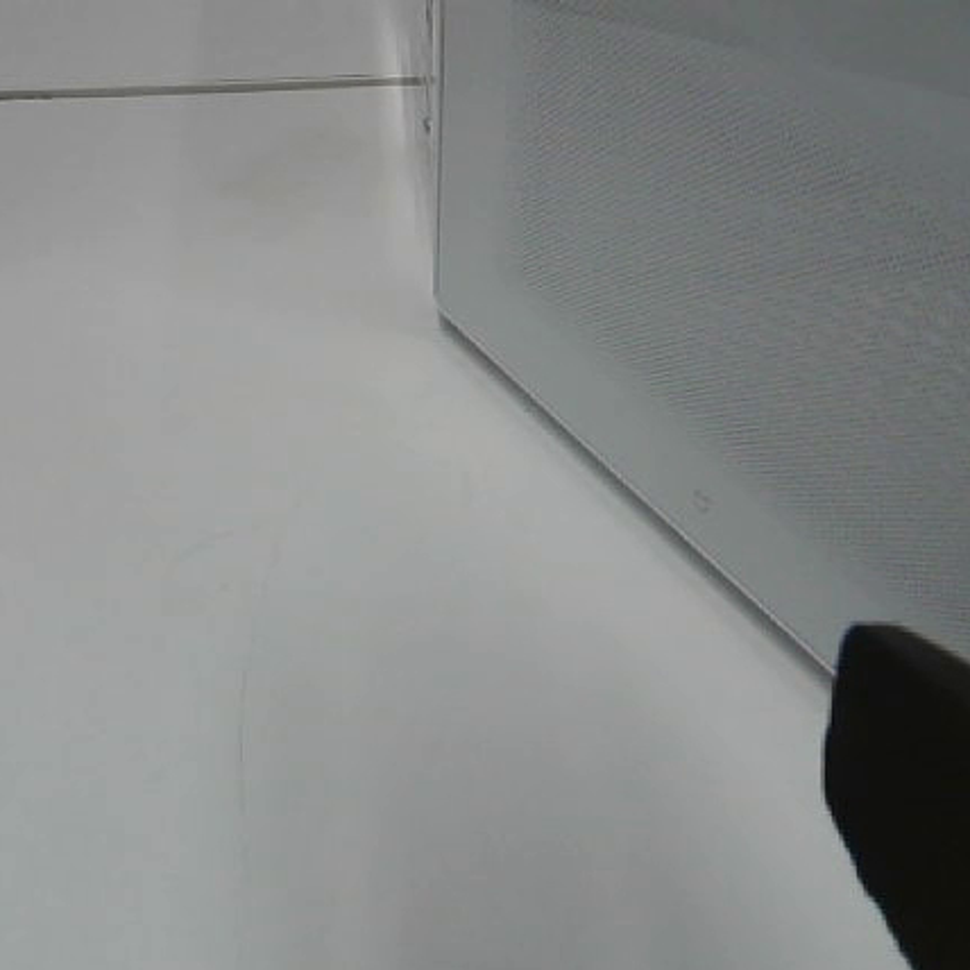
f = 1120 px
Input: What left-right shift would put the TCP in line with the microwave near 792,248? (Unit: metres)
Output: right: 0.123m
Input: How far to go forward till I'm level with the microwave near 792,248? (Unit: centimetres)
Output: 23.8cm
